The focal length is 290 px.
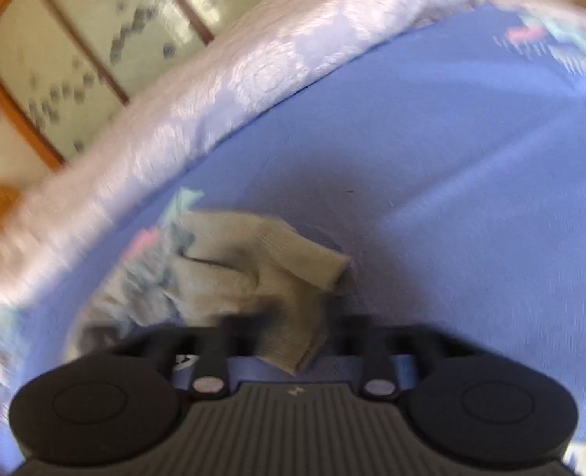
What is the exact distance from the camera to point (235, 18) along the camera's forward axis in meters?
1.302

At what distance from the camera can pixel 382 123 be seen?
24.3 cm

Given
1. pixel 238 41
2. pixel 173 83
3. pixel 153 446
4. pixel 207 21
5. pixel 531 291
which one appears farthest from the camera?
pixel 207 21

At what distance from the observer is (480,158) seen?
167 mm

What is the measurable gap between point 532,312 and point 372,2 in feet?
1.483

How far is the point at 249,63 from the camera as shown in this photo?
14.26 inches

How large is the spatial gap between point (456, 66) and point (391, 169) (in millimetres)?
172

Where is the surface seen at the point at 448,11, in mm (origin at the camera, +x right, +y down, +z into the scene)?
(275, -399, 342)

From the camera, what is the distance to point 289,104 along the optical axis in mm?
370

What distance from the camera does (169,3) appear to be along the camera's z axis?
113.6cm

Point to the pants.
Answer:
(269,255)

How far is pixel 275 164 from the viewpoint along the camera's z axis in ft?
0.961

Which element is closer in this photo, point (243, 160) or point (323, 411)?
point (323, 411)

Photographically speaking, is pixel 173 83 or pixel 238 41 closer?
pixel 238 41

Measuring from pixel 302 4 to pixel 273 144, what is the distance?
0.355 m

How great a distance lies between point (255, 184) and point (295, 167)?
0.152 feet

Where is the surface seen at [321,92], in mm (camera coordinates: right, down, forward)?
(36, -190, 347)

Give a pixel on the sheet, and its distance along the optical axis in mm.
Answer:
(456, 178), 170 mm

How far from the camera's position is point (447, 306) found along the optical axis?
13.0 centimetres
